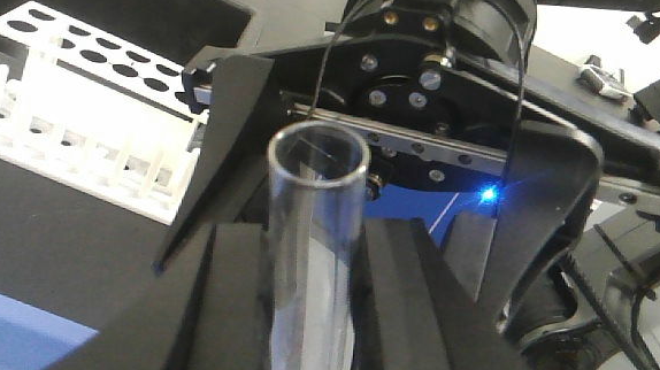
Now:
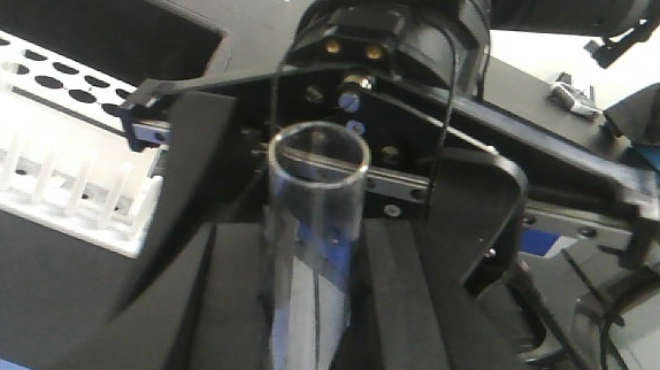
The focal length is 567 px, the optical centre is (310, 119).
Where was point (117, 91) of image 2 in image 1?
[157, 66]
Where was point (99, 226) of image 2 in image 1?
[140, 196]
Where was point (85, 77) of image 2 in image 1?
[127, 52]
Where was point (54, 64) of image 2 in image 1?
[97, 40]
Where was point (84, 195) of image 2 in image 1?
[126, 167]
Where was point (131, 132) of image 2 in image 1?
[192, 96]
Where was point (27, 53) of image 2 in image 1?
[72, 29]
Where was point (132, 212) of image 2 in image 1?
[172, 183]
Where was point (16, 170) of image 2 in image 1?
[62, 142]
